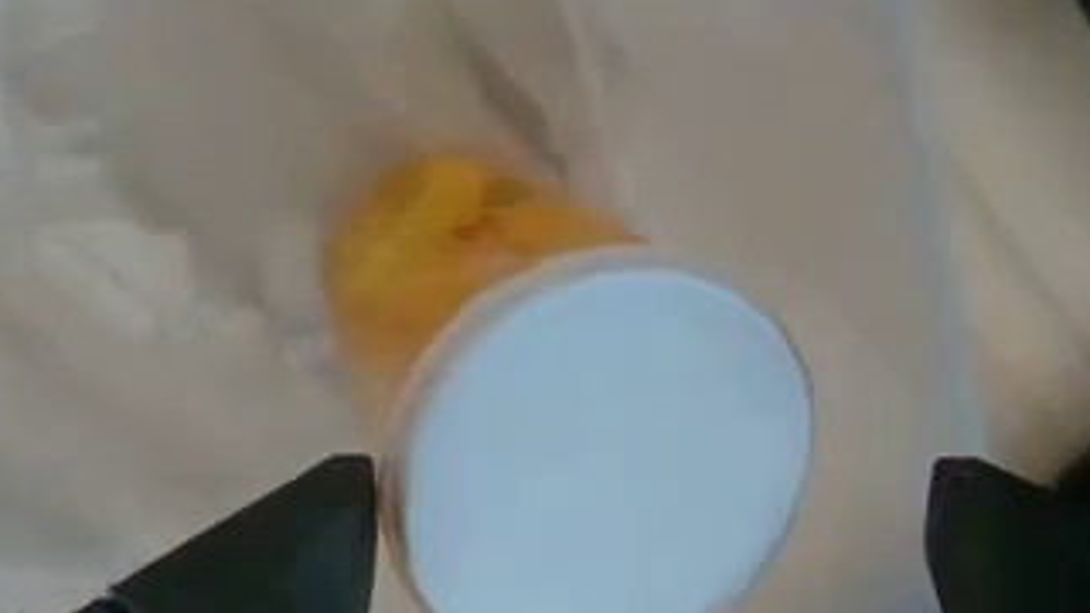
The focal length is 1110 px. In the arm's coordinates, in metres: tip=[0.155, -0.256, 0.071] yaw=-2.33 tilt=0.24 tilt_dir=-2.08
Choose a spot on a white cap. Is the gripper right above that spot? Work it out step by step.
White cap: pixel (604, 458)
Spot straight below the gripper: (652, 472)
Gap right in the image ~ -0.005 m
Gap up in the image ~ 0.002 m
Image right, in the arm's axes = (cos(yaw), sin(yaw)) = (cos(-2.33), sin(-2.33)) = (-0.688, -0.725)
Image up, in the arm's axes = (-sin(yaw), cos(yaw)) = (0.725, -0.688)
Move = gap right * image right + gap up * image up = -0.005 * (-0.688, -0.725) + 0.002 * (0.725, -0.688) = (0.005, 0.002) m
Goal = tip + move = (0.155, -0.256) + (0.005, 0.002) = (0.160, -0.254) m
Distance to move = sqrt(0.005**2 + 0.002**2) = 0.005 m
Lined up (within 0.02 m)? 0.005 < 0.02, so yes
